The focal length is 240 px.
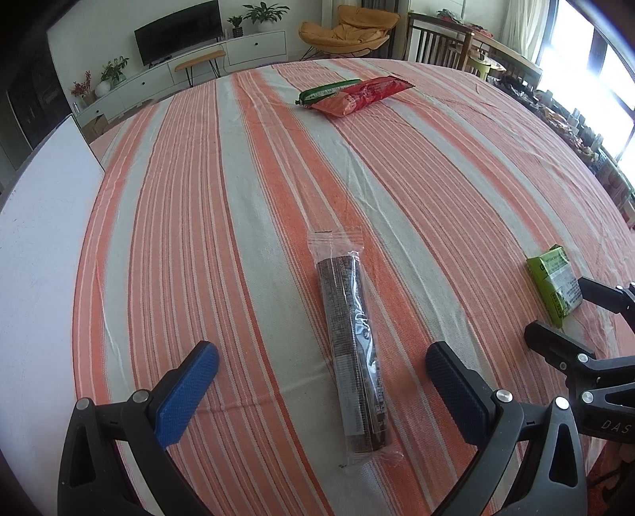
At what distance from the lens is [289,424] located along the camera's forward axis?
0.309ft

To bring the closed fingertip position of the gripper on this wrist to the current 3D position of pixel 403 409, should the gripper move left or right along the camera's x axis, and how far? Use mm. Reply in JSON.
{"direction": "right", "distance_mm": 39}

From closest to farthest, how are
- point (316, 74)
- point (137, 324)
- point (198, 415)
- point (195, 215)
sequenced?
1. point (198, 415)
2. point (137, 324)
3. point (195, 215)
4. point (316, 74)

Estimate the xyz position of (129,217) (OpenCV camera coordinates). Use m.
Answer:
(-0.159, -0.046, 0.153)

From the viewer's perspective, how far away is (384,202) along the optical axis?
0.506ft

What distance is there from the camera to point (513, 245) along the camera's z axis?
0.140 m

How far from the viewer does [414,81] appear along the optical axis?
293mm

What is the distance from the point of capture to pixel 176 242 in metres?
0.140

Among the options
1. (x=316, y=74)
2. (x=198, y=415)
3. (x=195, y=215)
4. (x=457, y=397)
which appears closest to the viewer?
(x=457, y=397)

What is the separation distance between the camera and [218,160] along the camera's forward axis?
0.179 m

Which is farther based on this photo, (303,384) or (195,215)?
(195,215)

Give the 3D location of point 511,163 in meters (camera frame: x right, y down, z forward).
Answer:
(0.216, -0.123, 0.193)

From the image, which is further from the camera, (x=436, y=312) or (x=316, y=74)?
(x=316, y=74)

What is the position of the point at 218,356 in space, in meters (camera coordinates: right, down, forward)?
(-0.050, 0.041, 0.107)

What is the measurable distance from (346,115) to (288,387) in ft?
0.802

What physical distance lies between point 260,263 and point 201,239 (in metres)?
0.046

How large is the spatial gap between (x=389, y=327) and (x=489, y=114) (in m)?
0.395

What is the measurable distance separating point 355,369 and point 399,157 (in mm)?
167

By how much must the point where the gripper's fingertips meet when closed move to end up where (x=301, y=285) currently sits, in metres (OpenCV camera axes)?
(-0.010, -0.028, -0.004)

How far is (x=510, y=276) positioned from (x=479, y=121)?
25.8cm

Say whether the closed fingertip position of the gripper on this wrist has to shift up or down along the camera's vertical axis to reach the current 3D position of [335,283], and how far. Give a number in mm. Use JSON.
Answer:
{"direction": "up", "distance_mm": 30}

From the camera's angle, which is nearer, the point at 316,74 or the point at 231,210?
the point at 231,210

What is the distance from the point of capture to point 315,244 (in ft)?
0.451

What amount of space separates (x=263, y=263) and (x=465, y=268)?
12.0cm

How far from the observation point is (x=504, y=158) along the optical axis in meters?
0.195

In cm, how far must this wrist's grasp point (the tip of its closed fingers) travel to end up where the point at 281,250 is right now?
5.3

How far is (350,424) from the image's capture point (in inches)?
3.35
